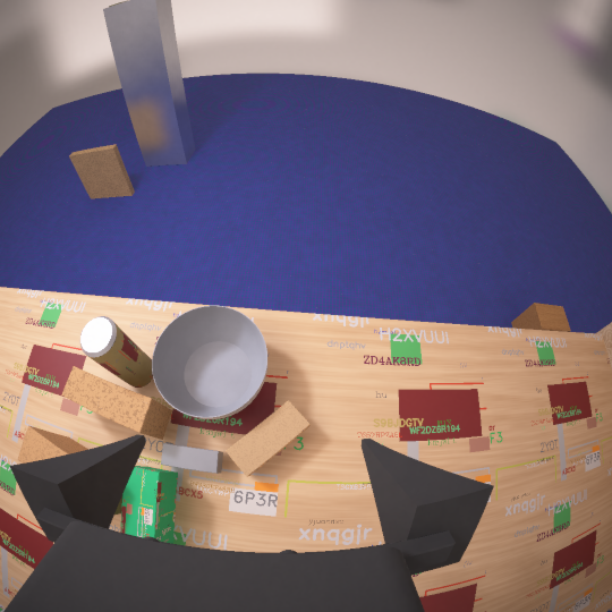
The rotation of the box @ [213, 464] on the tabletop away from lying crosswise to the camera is 1°.
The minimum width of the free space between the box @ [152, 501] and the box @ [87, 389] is 4.2 cm.
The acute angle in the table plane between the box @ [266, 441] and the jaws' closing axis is 40°.
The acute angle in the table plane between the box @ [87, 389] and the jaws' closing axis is 14°.
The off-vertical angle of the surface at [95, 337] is 90°.
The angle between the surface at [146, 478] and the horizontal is 0°.
